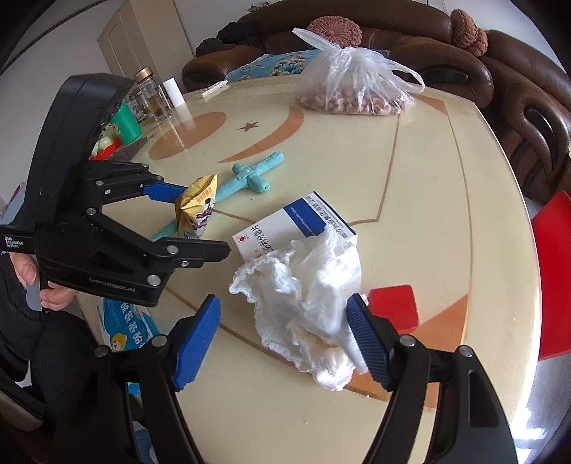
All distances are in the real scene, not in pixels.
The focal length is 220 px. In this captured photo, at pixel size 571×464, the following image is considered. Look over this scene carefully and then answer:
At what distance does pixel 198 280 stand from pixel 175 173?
0.704 feet

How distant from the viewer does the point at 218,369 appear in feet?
0.468

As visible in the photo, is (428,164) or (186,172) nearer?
(428,164)

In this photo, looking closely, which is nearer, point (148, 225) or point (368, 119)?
point (148, 225)

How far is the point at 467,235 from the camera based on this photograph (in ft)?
0.512

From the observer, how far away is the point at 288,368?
0.136 metres

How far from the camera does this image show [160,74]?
5.304ft

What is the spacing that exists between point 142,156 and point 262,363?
20.29 inches

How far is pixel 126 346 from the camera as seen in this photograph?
13.9cm

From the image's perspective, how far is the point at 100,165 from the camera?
0.128 m

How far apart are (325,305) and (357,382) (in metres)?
0.071

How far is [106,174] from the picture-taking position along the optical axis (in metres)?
0.128

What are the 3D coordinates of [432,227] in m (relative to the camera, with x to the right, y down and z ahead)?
(0.140, -0.013, 0.171)

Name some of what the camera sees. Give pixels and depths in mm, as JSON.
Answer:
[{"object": "white tissue", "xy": [307, 293], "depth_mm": 109}, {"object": "table", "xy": [446, 186], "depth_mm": 193}]

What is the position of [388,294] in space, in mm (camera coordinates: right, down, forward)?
(64, 33, 120)

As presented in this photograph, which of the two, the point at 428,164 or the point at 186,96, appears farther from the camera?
the point at 186,96

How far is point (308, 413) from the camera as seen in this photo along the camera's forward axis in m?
0.114

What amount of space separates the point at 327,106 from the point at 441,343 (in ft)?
1.196
